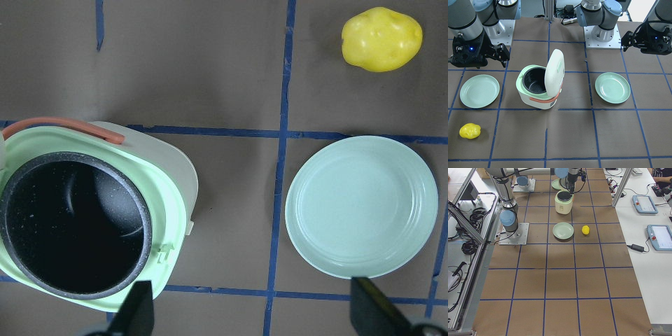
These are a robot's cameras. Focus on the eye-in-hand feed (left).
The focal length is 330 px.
Depth estimate for the pot located at (73, 231), please. [centimeters] Digits only.
37.3
camera to the spot at pixel (411, 232) distance pls
[centimeters] Digits only.
44.2
Could you check if the spot at pixel (180, 135) is closer to the camera than 18 cm?
no
Is the spot at pixel (32, 134) at a shallower depth than the spot at pixel (90, 72)?
yes
At what distance from the camera does the spot at pixel (48, 207) appear? [centimeters] Digits only.
34.1
From the camera, how far is the spot at pixel (437, 305)? [centimeters] Digits only.
47.5
